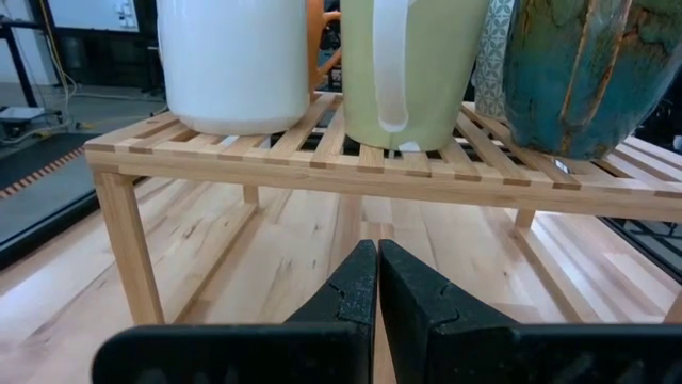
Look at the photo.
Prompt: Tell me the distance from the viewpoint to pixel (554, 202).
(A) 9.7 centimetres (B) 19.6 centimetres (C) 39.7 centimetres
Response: (B) 19.6 centimetres

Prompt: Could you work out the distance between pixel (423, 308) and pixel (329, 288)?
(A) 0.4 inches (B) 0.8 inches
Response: (B) 0.8 inches

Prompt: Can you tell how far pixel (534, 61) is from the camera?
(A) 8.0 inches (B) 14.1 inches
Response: (A) 8.0 inches

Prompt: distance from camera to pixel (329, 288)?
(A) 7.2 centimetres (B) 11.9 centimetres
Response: (A) 7.2 centimetres

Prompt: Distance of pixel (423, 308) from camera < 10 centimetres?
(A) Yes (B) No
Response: (A) Yes

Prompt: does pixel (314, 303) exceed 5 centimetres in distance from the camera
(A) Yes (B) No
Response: (A) Yes

